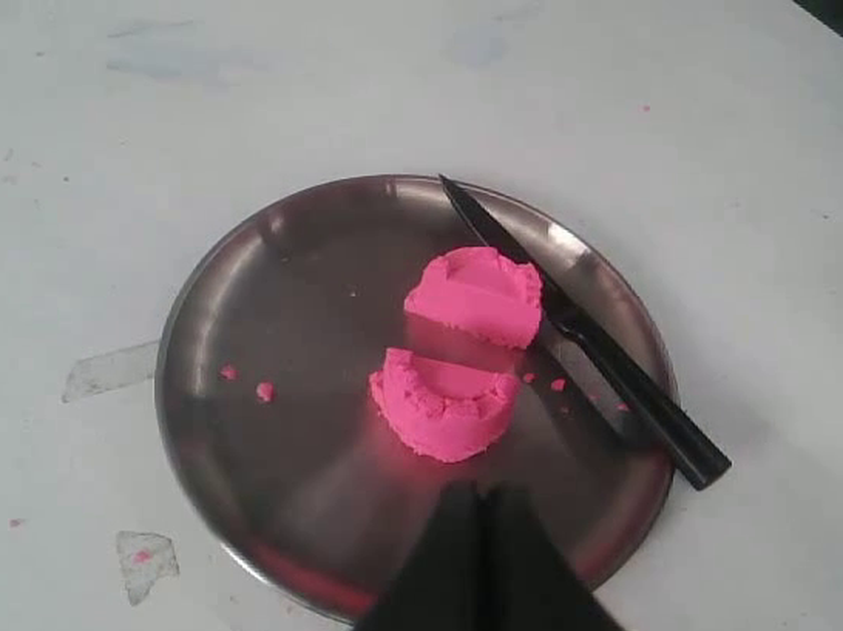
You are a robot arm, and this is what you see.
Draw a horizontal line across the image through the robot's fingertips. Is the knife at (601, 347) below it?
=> no
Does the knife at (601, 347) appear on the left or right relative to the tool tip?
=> right
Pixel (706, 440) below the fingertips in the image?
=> no
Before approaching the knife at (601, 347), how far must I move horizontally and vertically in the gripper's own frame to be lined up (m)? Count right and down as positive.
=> 0.064, 0.074
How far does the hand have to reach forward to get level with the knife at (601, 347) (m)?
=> 0.272
